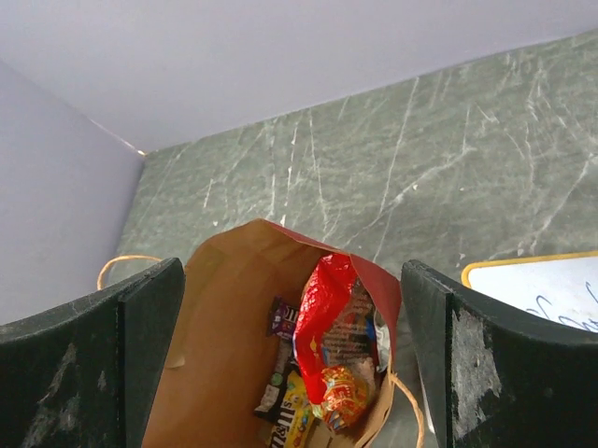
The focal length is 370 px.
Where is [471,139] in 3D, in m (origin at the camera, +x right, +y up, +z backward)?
(0.283, 0.140, -0.625)

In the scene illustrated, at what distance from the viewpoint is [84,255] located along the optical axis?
906 mm

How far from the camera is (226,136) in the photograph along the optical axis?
93.7cm

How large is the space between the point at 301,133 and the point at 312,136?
3.5 centimetres

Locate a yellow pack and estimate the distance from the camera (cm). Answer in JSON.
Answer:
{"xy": [299, 420], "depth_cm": 52.7}

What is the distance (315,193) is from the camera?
73.0 cm

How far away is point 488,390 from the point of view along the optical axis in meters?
0.082

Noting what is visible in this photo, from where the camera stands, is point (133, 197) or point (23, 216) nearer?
point (23, 216)

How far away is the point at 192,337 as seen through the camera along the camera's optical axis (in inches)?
17.41

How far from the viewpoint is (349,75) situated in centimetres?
75.4

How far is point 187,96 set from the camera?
0.860m

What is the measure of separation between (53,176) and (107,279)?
0.910 feet

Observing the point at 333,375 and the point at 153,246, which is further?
the point at 153,246

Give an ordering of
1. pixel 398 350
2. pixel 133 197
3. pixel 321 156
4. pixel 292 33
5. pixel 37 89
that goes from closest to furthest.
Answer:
pixel 398 350 → pixel 292 33 → pixel 321 156 → pixel 37 89 → pixel 133 197

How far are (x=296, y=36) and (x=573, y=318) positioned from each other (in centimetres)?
61.8

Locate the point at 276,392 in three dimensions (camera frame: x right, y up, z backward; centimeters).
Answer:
(-4.5, -25.6, -54.6)

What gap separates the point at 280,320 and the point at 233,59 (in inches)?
20.90

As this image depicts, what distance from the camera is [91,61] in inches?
31.01
